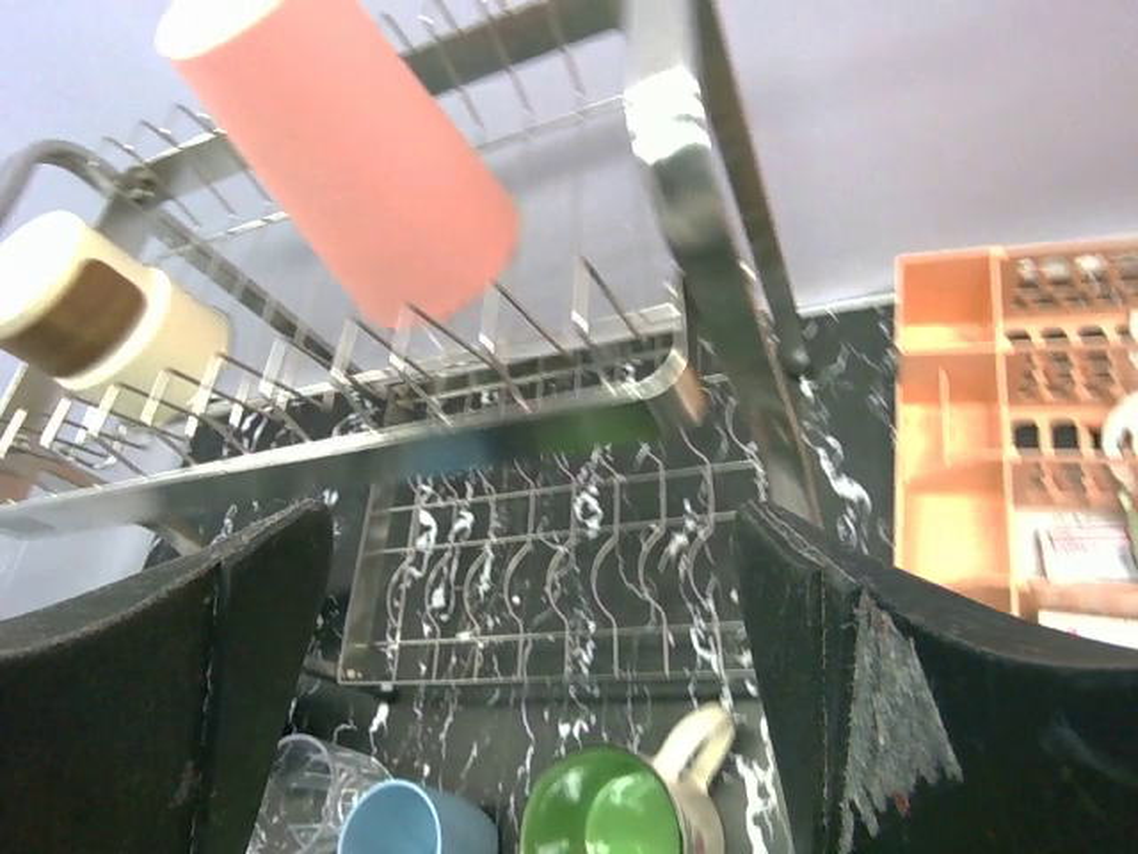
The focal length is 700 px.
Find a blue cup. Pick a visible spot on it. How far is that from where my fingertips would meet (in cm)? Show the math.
Where the fingertips would meet: pixel (532, 512), depth ~ 14.9 cm
Blue cup: pixel (400, 817), depth ~ 49.8 cm
Ahead = object depth - fingertip depth = 49.8 - 14.9 = 34.9 cm
Right of the fingertips ~ -11.3 cm
Down from the fingertips ~ 25.8 cm
Distance = sqrt(ahead**2 + right**2 + down**2) = sqrt(34.9**2 + (-11.3)**2 + 25.8**2) = 44.8 cm
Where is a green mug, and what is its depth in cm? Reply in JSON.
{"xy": [607, 799], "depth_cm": 46.5}
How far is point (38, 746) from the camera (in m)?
0.06
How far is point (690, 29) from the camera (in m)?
0.21
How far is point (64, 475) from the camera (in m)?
0.37
